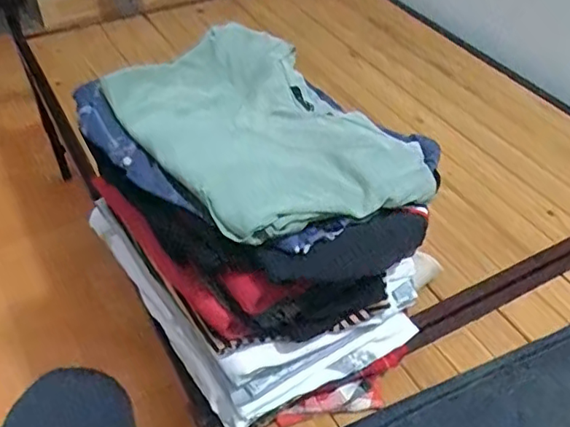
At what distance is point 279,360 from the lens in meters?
0.522

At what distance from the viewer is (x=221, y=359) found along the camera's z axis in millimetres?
507

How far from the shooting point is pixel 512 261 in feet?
2.493

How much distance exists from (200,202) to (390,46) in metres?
0.884

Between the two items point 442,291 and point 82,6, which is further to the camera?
point 82,6

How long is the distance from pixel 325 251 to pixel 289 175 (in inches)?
2.66

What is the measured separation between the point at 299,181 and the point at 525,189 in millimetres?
535

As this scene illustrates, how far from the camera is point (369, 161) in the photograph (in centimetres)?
49.1

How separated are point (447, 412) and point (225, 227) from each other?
328 mm

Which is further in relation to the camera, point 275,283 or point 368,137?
point 368,137

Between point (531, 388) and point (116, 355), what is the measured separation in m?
0.808

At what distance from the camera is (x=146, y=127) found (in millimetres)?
520

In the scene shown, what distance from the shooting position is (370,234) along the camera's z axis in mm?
484

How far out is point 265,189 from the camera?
44.8cm

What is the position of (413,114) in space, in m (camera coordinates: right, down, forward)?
(0.222, -0.171, 1.001)

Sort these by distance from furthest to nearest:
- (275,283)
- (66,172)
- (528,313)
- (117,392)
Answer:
(66,172) > (528,313) > (117,392) > (275,283)

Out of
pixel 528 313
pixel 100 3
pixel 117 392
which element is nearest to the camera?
pixel 117 392

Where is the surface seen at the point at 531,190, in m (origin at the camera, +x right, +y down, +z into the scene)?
(0.368, -0.034, 0.866)

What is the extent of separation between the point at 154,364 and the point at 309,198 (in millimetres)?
771

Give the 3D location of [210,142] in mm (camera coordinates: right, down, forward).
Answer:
(-64, -61, 501)

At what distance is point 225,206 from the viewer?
429mm

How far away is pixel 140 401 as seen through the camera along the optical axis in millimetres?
1088
